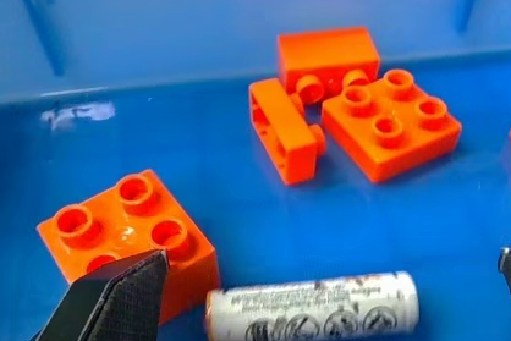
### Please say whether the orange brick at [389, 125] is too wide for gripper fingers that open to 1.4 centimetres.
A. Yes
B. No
A

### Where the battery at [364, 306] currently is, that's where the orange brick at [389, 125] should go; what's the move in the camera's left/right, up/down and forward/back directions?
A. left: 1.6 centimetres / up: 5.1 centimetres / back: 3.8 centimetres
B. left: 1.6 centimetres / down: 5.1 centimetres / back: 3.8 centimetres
B

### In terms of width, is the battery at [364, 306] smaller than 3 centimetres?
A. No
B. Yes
B

